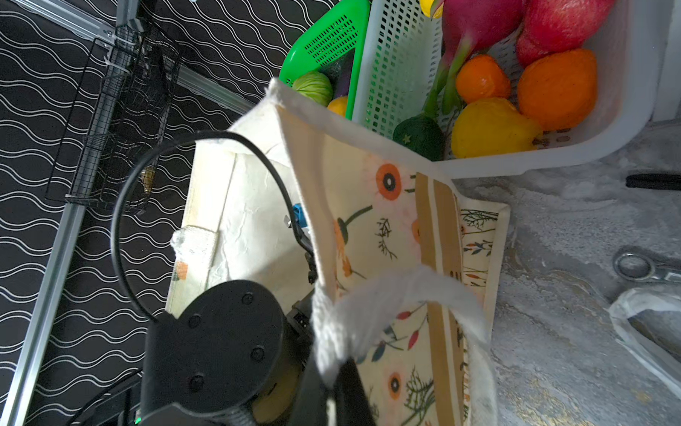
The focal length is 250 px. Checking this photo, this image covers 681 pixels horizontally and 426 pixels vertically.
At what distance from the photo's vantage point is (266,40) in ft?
1.85

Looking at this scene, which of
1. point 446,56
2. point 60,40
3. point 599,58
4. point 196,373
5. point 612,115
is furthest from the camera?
point 60,40

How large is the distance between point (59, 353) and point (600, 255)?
856 millimetres

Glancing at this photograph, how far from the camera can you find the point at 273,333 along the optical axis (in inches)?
4.96

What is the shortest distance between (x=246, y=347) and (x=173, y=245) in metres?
0.15

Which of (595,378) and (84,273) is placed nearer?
(595,378)

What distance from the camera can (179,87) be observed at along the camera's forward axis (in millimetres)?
661

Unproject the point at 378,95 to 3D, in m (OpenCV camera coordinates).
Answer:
(0.054, -0.161, 0.369)

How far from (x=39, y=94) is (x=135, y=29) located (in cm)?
22.9

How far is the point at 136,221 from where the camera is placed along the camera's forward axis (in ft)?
1.91

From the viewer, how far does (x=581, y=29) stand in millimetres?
207

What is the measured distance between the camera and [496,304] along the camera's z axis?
28.5 cm

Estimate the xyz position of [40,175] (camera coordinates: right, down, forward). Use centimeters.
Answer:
(-59.9, -7.0, 47.7)

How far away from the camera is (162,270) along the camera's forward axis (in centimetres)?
61.3

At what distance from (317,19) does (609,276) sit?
57.2 cm

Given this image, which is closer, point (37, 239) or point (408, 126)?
point (408, 126)

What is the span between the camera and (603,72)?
21.0 cm

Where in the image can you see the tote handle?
(396, 295)
